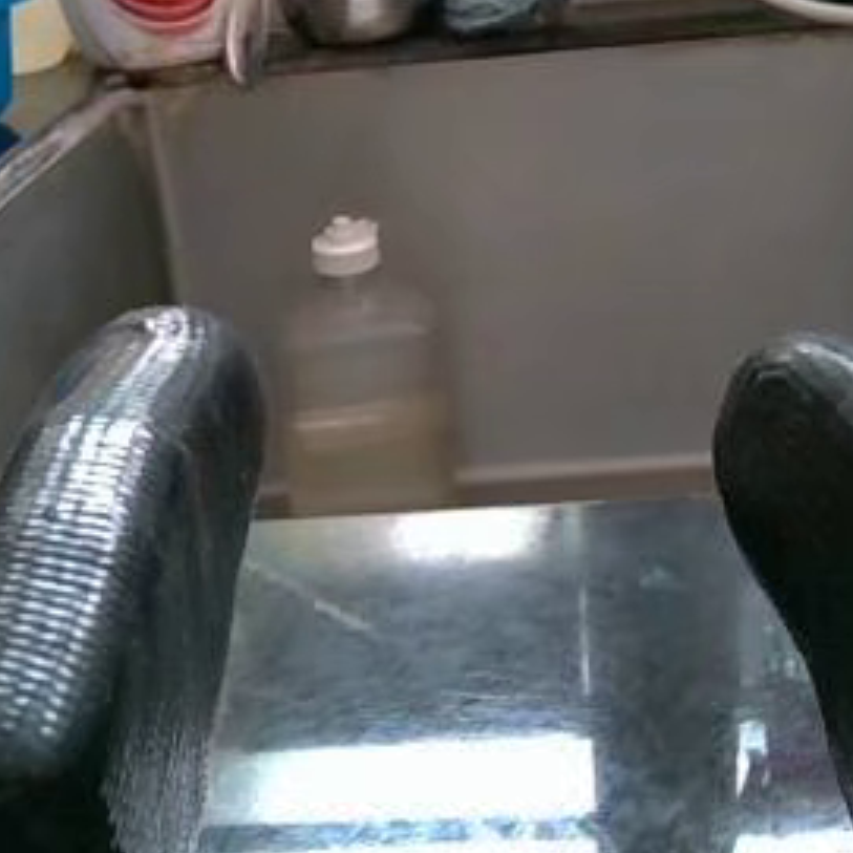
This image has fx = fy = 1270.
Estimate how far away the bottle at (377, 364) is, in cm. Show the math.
Physical size ≈ 6.8 cm
Edge pixels: (284, 368), (438, 362)
Size in pixels = sqrt((438 - 284)^2 + (368 - 362)^2) = 154 px
Distance from the camera = focal length * physical size / size in pixels = 1270 * 6.8 / 154 = 56.1 cm
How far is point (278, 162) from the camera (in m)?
0.585
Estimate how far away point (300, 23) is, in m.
0.576
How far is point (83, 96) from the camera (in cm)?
52.5
